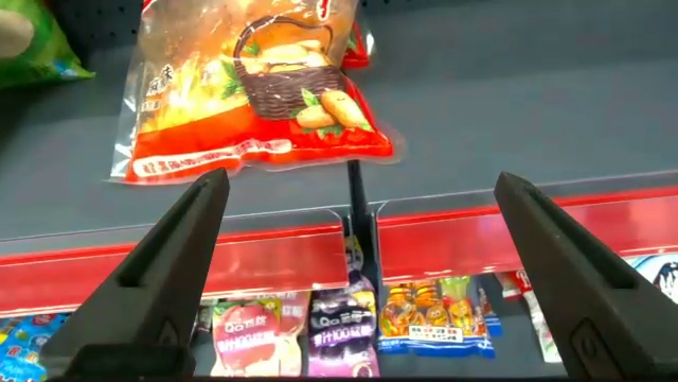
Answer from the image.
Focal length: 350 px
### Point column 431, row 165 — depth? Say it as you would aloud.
Two hundred seventeen millimetres

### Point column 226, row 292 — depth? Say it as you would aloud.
Two hundred sixteen millimetres

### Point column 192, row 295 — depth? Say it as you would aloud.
Ninety-four millimetres

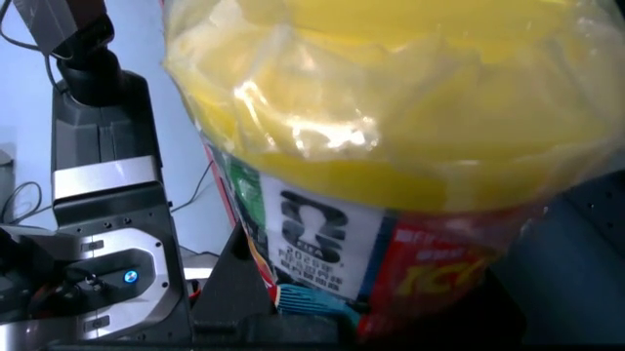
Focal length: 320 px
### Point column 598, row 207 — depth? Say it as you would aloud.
Three hundred thirty millimetres

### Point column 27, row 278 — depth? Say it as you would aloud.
Three hundred six millimetres

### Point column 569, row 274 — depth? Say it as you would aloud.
Three hundred fifteen millimetres

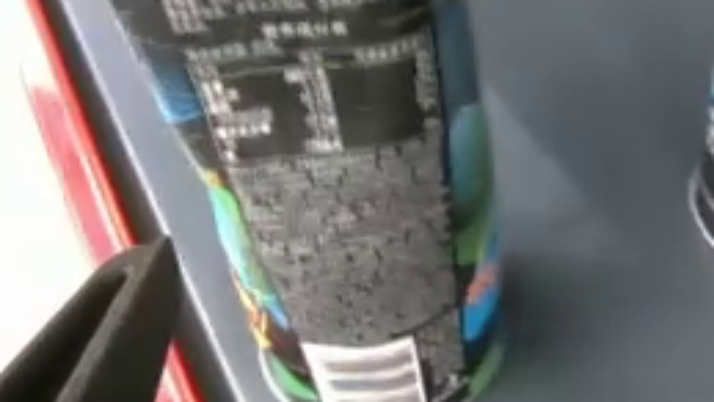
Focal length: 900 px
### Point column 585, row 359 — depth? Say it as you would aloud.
Two hundred thirty-three millimetres

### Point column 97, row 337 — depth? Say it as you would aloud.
One hundred five millimetres

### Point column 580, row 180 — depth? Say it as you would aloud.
Two hundred seventy-four millimetres

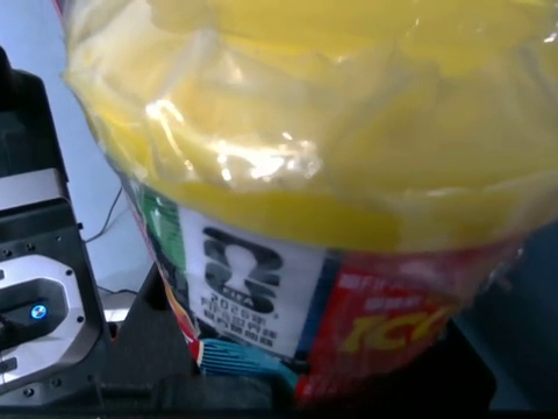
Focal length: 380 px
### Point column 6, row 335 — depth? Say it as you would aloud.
Three hundred sixty-eight millimetres

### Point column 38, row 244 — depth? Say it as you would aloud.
Four hundred forty-two millimetres

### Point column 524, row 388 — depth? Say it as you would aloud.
Two hundred seventy-eight millimetres

